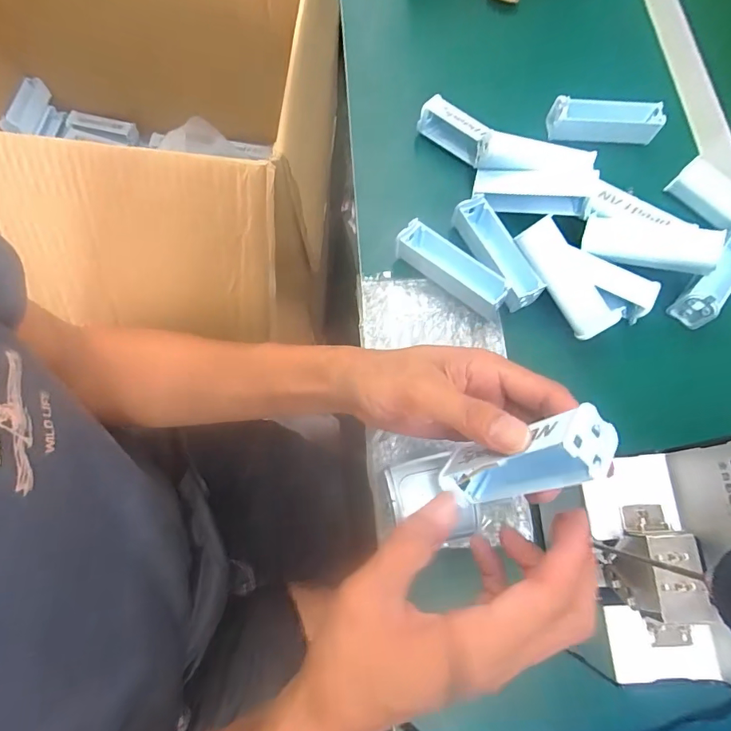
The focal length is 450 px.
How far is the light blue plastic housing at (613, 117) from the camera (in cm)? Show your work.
Opposite edges: (546, 118), (665, 122)
Real span ≈ 11.5 cm
Span in the image = √((665 - 546)² + (122 - 118)²) = 119 px
Depth = focal length · real span / span in the image = 450 · 11.5 / 119 = 43.5 cm
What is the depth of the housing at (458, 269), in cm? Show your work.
Opposite edges: (399, 232), (502, 304)
Real span ≈ 10.6 cm
Span in the image = √((502 - 399)² + (304 - 232)²) = 126 px
Depth = focal length · real span / span in the image = 450 · 10.6 / 126 = 37.9 cm
